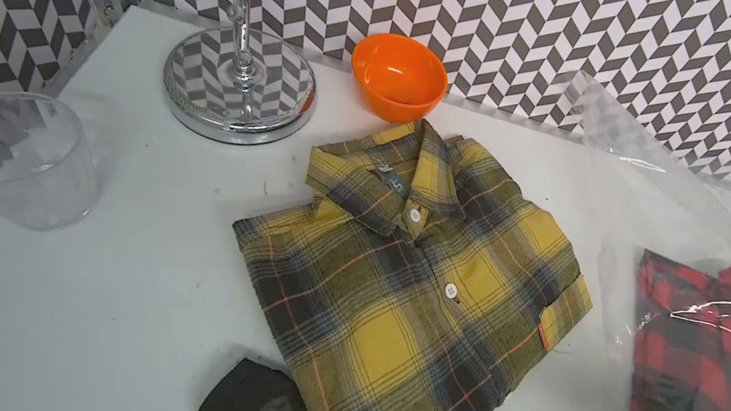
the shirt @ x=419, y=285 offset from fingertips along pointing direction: 215 millimetres
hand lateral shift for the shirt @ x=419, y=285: 6 millimetres to the left
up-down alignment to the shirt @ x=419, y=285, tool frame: 170 millimetres down
